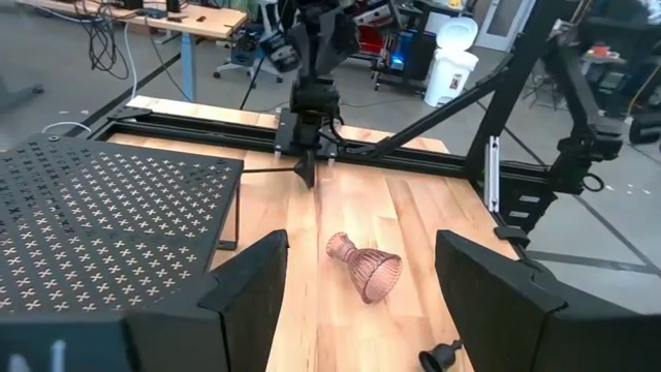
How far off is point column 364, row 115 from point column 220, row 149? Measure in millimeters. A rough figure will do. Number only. 2561
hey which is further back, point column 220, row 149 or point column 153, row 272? point column 220, row 149
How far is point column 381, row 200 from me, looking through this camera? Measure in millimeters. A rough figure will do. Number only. 601
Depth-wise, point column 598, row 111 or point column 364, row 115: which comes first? point column 598, row 111
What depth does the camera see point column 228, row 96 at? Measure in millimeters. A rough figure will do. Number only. 2921
